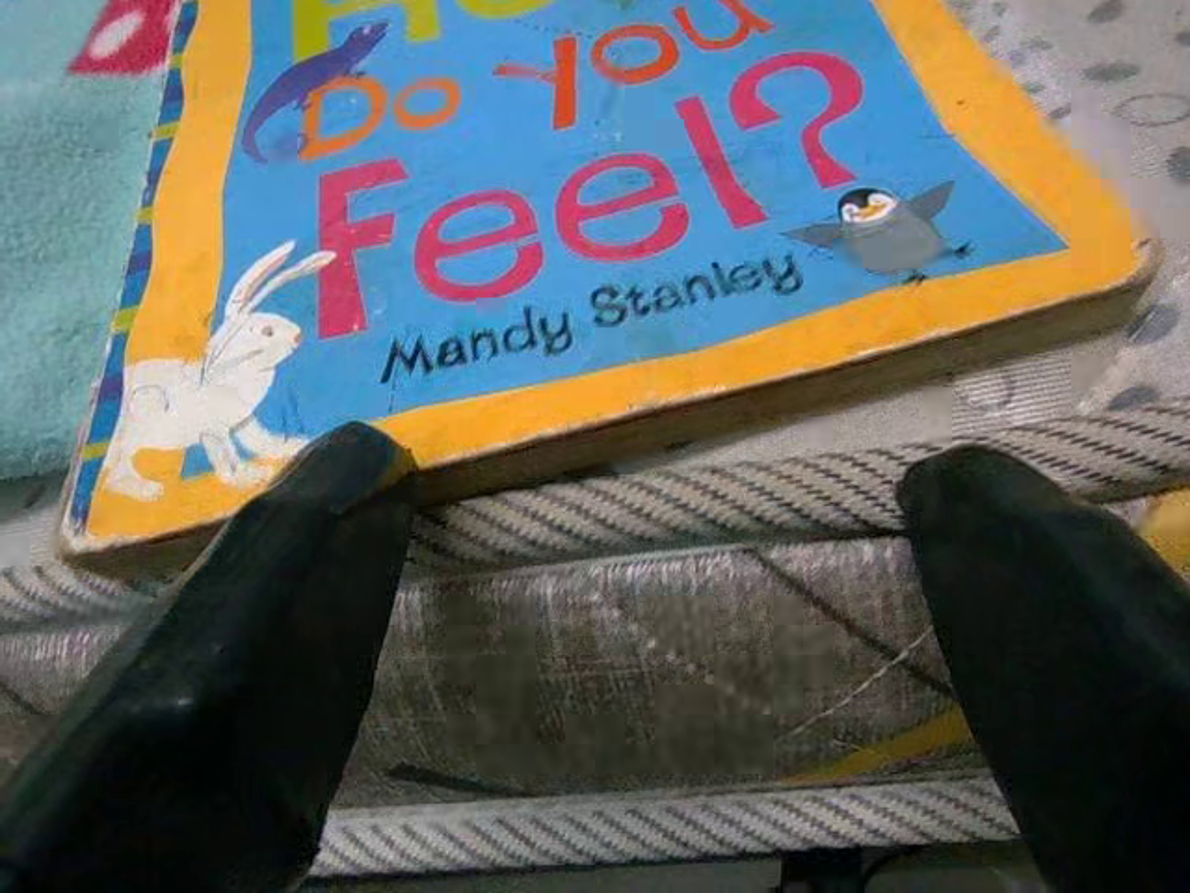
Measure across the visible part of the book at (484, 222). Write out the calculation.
Physical size ≈ 15.9 cm
Edges: (126, 278), (1056, 133)
Apparent size = √((1056 - 126)² + (278 - 133)²) = 941 px
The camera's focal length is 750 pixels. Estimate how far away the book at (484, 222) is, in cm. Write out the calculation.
Depth = focal length × physical size / apparent size = 750 × 15.9 / 941 = 12.7 cm
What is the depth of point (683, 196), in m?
0.12
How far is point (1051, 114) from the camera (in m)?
0.12
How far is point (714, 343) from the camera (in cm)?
10.6
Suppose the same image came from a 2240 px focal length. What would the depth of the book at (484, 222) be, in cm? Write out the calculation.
Depth = focal length × physical size / apparent size = 2240 × 15.9 / 941 = 37.8 cm
